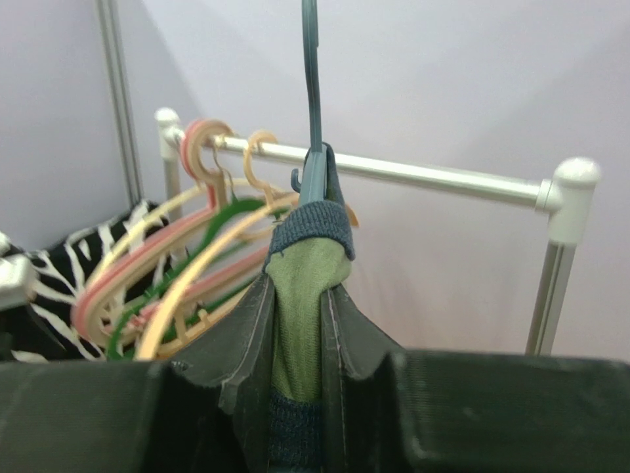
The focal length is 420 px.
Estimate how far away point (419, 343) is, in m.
0.867
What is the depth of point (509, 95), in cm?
63.8
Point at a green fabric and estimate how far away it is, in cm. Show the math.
Location: (308, 268)
Edges: (278, 391), (315, 238)
Span in the image = sqrt((315 - 278)^2 + (391 - 238)^2) = 157 px
Real span ≈ 4.8 cm
Depth = focal length * real span / span in the image = 420 * 4.8 / 157 = 12.8 cm
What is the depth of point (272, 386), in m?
0.110
